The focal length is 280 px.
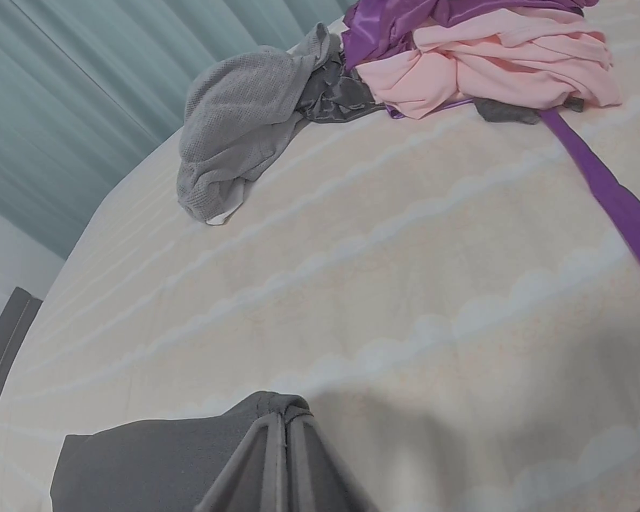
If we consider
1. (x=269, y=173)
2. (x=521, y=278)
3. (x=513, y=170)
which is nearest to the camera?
(x=521, y=278)

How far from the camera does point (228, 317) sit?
20.0 cm

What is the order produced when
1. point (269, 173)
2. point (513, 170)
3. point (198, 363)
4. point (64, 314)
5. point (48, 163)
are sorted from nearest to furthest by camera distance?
point (513, 170) → point (198, 363) → point (269, 173) → point (64, 314) → point (48, 163)

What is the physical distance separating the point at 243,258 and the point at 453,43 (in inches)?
10.01

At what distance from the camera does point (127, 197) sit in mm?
761

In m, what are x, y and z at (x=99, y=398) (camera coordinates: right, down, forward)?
(-0.235, 0.153, 0.220)

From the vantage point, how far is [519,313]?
113 millimetres

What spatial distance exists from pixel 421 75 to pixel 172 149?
2.662ft

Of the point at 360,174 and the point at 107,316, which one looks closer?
the point at 360,174

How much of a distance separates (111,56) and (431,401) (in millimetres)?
1740

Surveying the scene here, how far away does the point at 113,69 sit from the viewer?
3.374 ft

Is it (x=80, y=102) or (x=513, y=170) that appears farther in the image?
(x=80, y=102)

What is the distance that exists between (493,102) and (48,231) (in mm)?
2717

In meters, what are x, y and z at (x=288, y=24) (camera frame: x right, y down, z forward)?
(-0.107, -1.053, 1.060)

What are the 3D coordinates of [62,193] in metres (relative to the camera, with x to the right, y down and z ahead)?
(-1.766, -0.477, 1.430)

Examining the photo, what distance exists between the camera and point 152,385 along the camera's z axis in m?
0.194

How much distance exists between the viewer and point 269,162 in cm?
32.5

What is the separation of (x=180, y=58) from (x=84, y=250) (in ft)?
3.329

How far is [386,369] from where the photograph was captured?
12.7cm

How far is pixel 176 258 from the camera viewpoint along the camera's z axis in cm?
30.2

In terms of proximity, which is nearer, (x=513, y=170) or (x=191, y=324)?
(x=513, y=170)

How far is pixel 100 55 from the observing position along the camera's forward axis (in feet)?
3.139
